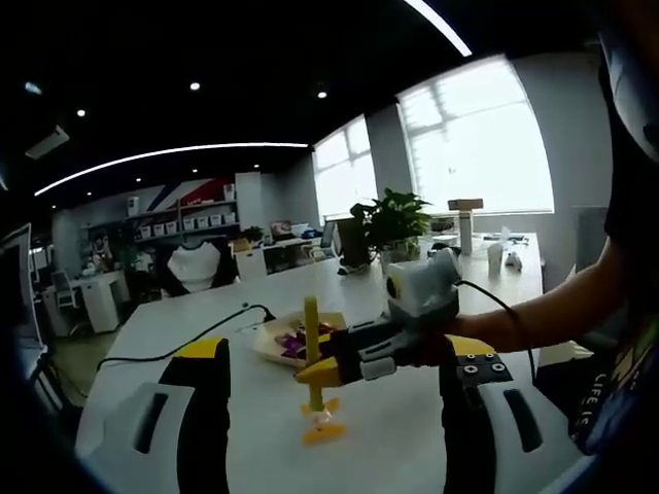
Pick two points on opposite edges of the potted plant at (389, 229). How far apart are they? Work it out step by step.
Actual size ≈ 28.5 cm
Edges: (367, 241), (422, 212)
Apparent size = √((422 - 367)² + (241 - 212)²) = 62 px
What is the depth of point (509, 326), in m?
0.165
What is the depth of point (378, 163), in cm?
291.6
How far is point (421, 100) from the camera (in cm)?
211.9
